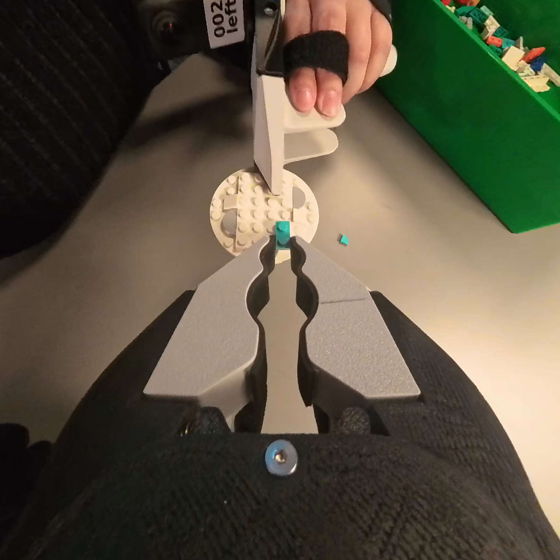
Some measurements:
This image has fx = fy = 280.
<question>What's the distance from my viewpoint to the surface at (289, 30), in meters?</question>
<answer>Roughly 0.163m.</answer>
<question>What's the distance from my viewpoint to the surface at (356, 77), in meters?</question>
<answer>Roughly 0.184m.</answer>
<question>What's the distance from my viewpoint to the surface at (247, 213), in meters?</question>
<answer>Roughly 0.159m.</answer>
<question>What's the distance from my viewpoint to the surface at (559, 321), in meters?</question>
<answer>Roughly 0.264m.</answer>
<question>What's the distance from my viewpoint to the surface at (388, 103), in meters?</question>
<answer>Roughly 0.293m.</answer>
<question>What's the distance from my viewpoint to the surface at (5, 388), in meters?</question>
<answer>Roughly 0.230m.</answer>
